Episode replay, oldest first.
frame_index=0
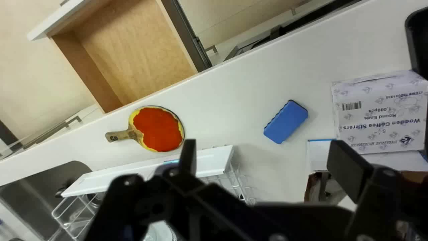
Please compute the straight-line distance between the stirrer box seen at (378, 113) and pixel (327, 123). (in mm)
About 106mm.
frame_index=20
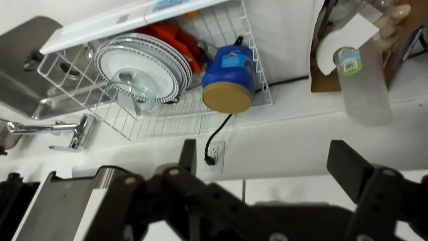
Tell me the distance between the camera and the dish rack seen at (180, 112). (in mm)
About 1005mm.
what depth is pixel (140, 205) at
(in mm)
About 106mm.
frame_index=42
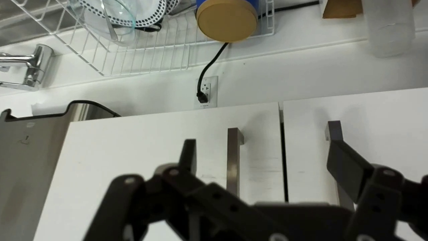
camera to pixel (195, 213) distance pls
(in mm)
About 94mm.
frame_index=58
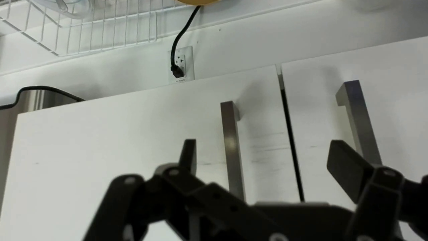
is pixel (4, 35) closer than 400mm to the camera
No.
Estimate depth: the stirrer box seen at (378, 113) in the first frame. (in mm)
About 438mm.
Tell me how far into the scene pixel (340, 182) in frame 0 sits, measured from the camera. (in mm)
About 144mm.
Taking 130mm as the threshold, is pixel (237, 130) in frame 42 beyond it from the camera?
Yes.
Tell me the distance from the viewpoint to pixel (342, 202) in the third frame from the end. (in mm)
About 321mm.
